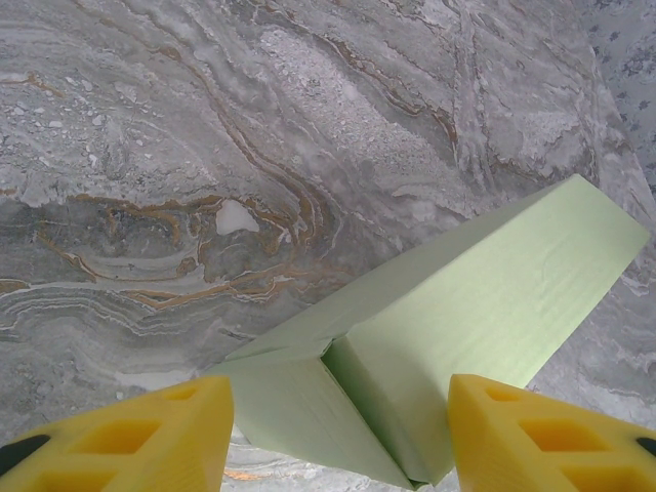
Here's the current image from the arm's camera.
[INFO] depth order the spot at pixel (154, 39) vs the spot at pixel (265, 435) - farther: The spot at pixel (154, 39).
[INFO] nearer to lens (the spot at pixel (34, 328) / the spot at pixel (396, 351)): The spot at pixel (396, 351).
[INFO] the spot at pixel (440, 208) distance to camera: 28.4 cm.
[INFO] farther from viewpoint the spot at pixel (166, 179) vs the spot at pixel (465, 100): The spot at pixel (465, 100).
